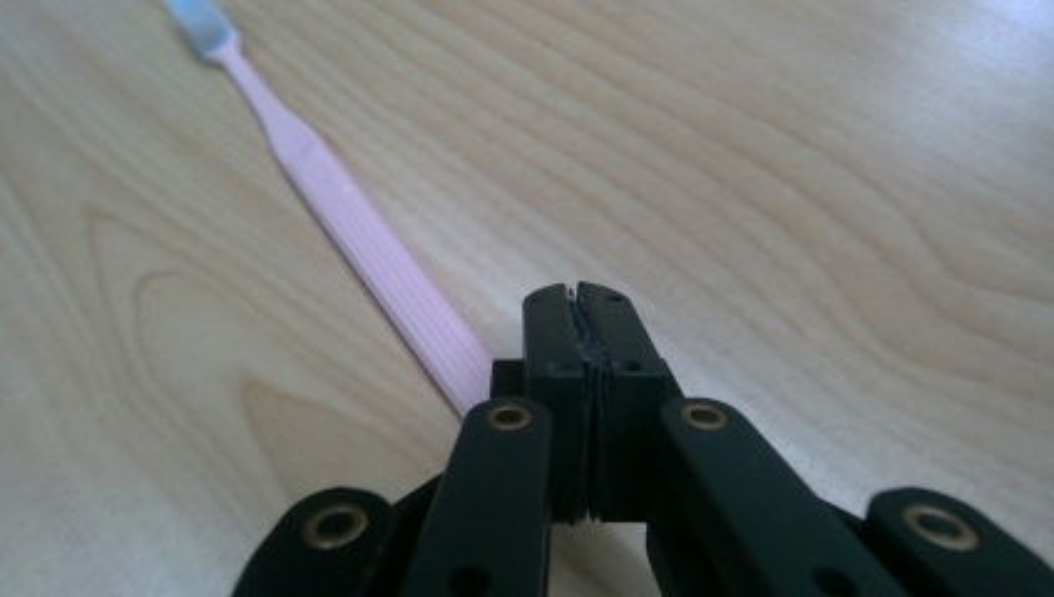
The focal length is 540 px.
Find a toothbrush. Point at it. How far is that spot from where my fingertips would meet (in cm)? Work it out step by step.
Where the fingertips would meet: pixel (568, 329), depth ≈ 11.2 cm
Toothbrush: pixel (451, 354), depth ≈ 12.0 cm
Forward = object depth - fingertip depth = 12.0 - 11.2 = 0.8 cm
Right of the fingertips ≈ -2.5 cm
Down from the fingertips ≈ 0.6 cm
Total distance = √(forward² + right² + down²) = √(0.8² + (-2.5)² + 0.6²) = 2.7 cm
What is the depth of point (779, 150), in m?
0.14
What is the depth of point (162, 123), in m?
0.15
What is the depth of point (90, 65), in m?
0.17
